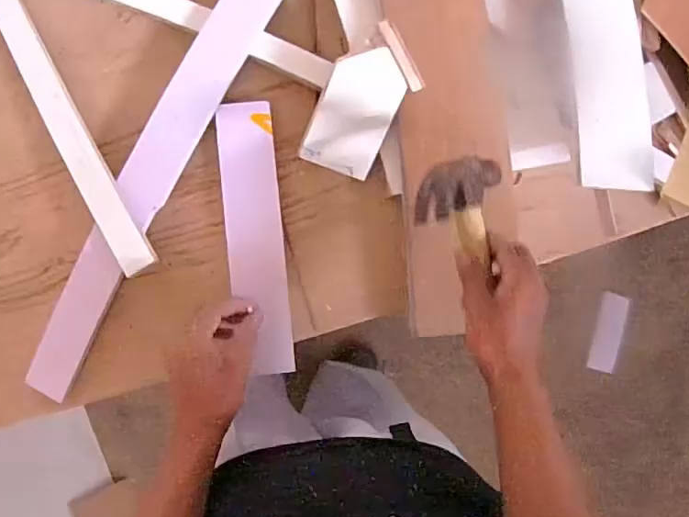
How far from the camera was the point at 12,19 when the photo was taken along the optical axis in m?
0.56

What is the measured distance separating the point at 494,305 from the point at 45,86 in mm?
532

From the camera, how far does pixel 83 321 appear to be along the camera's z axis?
0.57 meters

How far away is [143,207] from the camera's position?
584 millimetres

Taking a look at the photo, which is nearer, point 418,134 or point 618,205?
point 418,134

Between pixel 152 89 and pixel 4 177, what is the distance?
0.703 feet

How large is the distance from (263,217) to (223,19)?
23.4 centimetres

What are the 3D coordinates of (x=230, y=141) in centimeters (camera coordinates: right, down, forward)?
(-12.5, -13.2, 61.4)

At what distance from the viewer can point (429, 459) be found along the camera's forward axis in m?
0.54

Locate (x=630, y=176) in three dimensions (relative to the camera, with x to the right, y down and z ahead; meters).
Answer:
(0.340, -0.102, 0.602)

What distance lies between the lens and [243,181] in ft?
2.02

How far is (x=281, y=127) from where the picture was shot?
633 millimetres

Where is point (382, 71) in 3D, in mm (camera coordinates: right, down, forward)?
(44, -199, 580)

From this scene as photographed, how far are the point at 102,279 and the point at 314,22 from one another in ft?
1.27

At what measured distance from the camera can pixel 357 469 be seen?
500 mm

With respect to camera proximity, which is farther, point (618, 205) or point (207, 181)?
point (618, 205)

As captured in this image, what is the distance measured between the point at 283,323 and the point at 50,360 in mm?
273

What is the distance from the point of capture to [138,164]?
578 millimetres

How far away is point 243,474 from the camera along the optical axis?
0.51 metres

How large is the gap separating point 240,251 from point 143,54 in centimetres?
26.2
